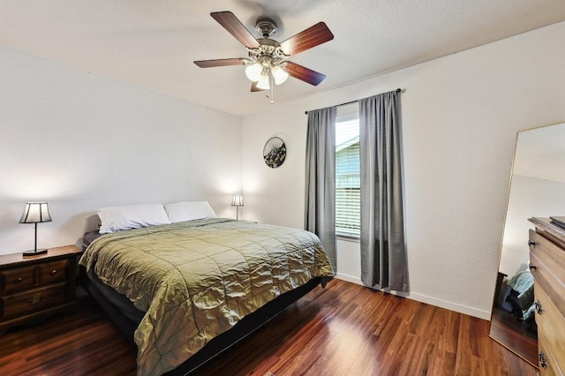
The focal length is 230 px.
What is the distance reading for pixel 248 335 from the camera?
2.01m

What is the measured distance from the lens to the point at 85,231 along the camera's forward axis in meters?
2.74

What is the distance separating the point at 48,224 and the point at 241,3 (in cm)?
291

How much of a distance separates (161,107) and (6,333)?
2.84 meters

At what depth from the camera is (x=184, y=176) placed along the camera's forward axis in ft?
12.1

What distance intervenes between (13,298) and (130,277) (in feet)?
4.49

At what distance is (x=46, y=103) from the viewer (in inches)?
98.3

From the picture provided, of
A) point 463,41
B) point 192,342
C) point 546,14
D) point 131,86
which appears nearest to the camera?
point 192,342

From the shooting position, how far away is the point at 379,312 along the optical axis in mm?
2367

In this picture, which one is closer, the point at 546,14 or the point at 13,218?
the point at 546,14

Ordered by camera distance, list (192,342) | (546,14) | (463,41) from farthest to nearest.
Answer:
(463,41) → (546,14) → (192,342)

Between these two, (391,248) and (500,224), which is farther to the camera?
(391,248)

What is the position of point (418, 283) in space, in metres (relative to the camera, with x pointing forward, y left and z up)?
(2.61, -1.51, -1.06)

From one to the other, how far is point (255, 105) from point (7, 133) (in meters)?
2.90

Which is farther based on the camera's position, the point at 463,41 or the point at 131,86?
the point at 131,86

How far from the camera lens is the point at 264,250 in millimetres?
1946

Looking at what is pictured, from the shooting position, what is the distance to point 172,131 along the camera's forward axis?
11.6 ft

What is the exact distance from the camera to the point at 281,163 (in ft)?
12.8

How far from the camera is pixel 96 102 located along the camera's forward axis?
2822 mm

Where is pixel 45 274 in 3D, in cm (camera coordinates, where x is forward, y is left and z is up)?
(217, 220, -81)

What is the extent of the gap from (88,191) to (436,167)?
3946mm

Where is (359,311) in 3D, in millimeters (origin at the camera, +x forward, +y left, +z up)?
(2402, -791, -1261)

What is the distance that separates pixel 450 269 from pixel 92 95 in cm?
446
